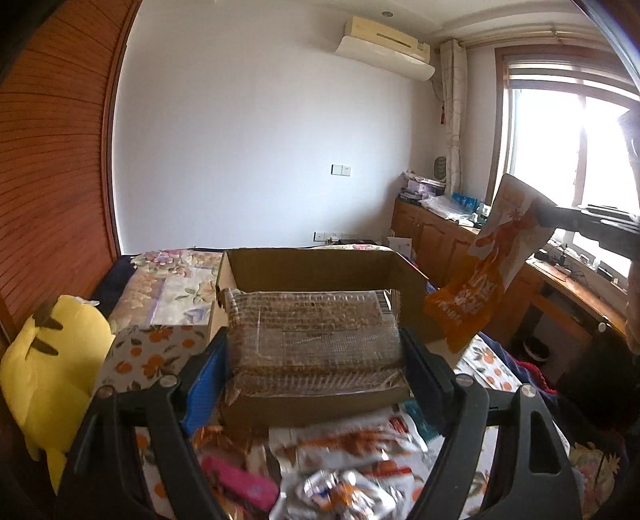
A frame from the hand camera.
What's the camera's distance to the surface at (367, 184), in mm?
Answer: Roughly 2080 mm from the viewpoint.
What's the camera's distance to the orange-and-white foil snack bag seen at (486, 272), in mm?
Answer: Roughly 182 mm from the viewpoint.
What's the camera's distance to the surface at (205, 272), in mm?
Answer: Roughly 1029 mm from the viewpoint.
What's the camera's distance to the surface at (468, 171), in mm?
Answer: Roughly 1725 mm from the viewpoint.
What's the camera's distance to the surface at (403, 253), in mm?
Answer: Roughly 2038 mm from the viewpoint.
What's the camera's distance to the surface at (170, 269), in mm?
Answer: Roughly 964 mm from the viewpoint.
